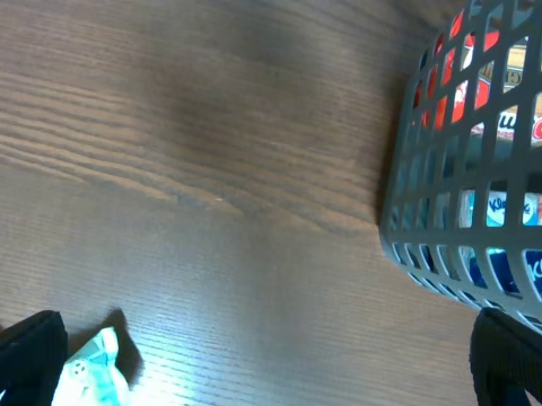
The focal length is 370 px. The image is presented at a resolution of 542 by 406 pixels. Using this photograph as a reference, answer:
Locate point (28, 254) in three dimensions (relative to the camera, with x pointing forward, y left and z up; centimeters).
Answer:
(28.7, 20.2, -4.3)

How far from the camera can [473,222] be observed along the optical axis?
0.643 feet

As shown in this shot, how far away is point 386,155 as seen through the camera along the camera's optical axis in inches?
14.15

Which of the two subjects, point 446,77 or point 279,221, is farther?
point 279,221

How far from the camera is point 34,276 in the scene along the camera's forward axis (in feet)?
0.939

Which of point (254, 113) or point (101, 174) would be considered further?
point (254, 113)

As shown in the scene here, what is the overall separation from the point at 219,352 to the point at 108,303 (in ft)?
0.335

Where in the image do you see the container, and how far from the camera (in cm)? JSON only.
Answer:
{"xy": [486, 192], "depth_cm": 19.0}

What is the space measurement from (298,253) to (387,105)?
16.8cm

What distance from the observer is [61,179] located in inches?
11.74

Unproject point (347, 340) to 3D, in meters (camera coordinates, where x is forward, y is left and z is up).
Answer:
(0.331, -0.067, -0.122)

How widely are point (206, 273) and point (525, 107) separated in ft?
0.799

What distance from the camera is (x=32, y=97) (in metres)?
0.301

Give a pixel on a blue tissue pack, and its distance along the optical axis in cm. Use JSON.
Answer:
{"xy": [496, 211], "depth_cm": 18.2}

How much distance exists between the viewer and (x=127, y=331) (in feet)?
0.971

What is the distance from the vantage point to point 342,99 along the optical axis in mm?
355

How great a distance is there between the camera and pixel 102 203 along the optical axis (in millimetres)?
303

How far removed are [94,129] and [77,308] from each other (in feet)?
0.504
